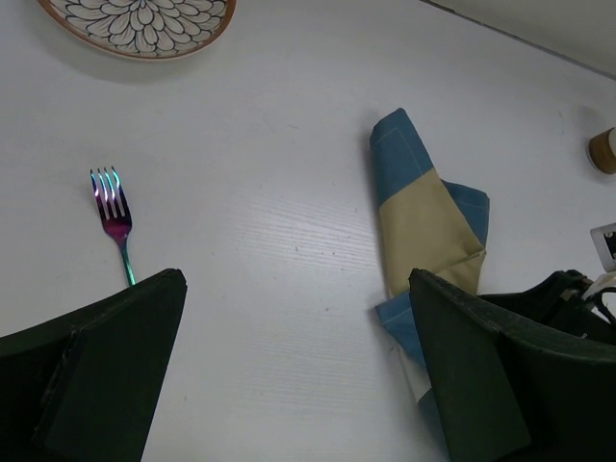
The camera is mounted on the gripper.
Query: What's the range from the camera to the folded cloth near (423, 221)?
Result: 0.462m
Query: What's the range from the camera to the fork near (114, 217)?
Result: 0.356m
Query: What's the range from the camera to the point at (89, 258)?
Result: 0.346m
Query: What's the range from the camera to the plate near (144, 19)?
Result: 0.411m
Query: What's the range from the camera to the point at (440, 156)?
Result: 0.498m
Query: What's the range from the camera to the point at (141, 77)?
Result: 0.401m
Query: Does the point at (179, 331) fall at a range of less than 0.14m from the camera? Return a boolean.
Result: false
